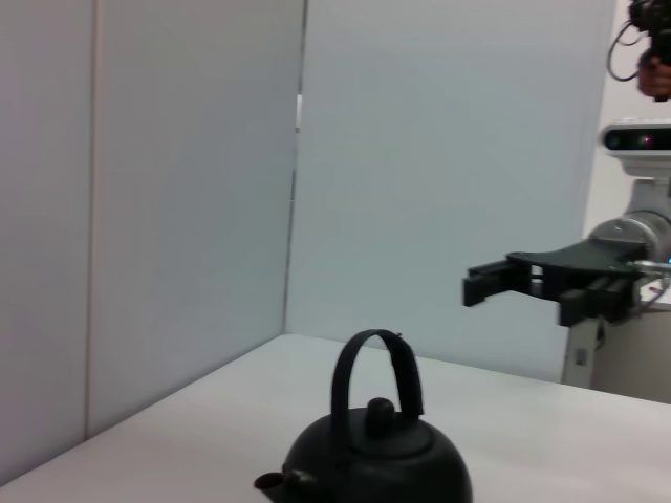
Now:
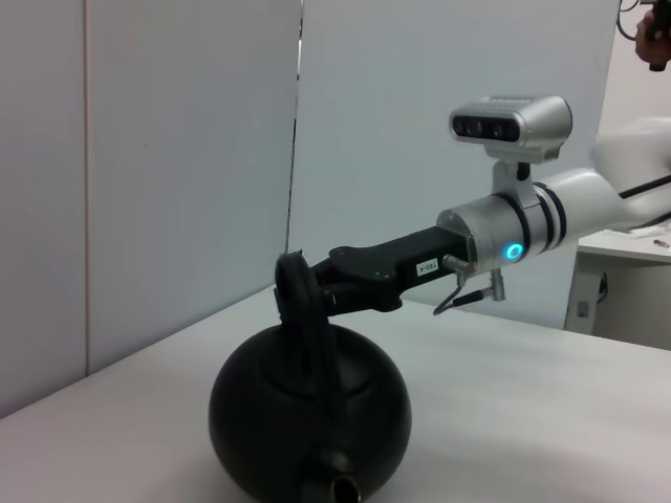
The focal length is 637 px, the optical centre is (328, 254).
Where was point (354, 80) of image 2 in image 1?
[352, 138]
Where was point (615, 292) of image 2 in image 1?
[613, 340]
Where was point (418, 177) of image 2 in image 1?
[416, 231]
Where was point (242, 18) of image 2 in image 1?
[244, 82]
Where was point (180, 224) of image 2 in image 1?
[182, 282]
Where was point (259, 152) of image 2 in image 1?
[259, 208]
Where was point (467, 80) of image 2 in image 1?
[461, 138]
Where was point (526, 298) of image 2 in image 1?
[525, 351]
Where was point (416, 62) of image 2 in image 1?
[412, 121]
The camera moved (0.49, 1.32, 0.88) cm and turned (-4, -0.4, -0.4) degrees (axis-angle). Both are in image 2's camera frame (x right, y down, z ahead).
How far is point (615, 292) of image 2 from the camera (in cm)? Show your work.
Same point in image 1: (613, 340)
Lens distortion: small
Corrected for the turn = (613, 340) rotated by (4, 0.4, 0.4) degrees = (616, 297)
Shift in y = 297 - 292 = 5 px, too small to triangulate
Estimated depth ≈ 180.9 cm
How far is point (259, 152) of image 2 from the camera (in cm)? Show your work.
Same point in image 1: (259, 208)
Lens distortion: small
Corrected for the turn = (259, 208) rotated by (4, 0.4, 0.4) degrees = (263, 163)
Shift in y = 163 - 152 = 11 px
Pixels from centre = 163 - 254 = -91 px
Depth = (focal length · move down - pixels from centre · move ahead) / shift = (637 · 1.32 - (-91) · 0.88) / 11 = (840.84 - (-80.08)) / 11 = 920.92 / 11 = 83.7 cm
